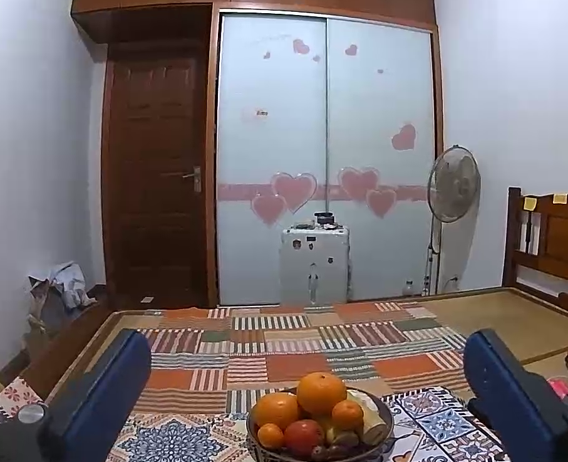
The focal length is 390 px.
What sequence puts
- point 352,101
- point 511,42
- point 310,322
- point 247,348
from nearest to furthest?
point 247,348 → point 310,322 → point 511,42 → point 352,101

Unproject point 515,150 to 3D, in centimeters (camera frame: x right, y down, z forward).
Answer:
(118.8, -41.2, 169.7)

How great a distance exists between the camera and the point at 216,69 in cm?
223.0

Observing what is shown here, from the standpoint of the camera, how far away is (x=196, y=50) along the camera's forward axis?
275.6cm

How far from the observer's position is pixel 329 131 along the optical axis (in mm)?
2372

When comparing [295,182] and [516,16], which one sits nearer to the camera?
[516,16]

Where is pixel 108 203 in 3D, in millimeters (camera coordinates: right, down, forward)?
(-1390, -211, 2813)

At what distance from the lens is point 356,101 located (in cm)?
236.5

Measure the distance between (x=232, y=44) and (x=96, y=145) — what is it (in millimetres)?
1360

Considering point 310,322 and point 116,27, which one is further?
point 116,27

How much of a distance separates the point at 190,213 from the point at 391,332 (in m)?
1.994

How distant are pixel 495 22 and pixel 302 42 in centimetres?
121.9

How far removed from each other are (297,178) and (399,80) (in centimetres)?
97.4

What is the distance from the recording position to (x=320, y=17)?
2.262 m

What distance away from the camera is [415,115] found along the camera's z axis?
7.934 ft

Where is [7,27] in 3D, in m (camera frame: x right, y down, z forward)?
(-1.365, -0.967, 1.313)

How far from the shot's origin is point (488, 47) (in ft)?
5.928

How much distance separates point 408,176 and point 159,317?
5.908 ft

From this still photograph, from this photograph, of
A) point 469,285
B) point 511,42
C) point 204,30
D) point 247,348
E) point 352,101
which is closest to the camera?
point 247,348

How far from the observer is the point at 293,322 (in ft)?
4.689

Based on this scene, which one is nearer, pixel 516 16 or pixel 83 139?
pixel 516 16

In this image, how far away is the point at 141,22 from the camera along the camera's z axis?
7.659 feet

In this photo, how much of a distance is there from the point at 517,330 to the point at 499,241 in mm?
822
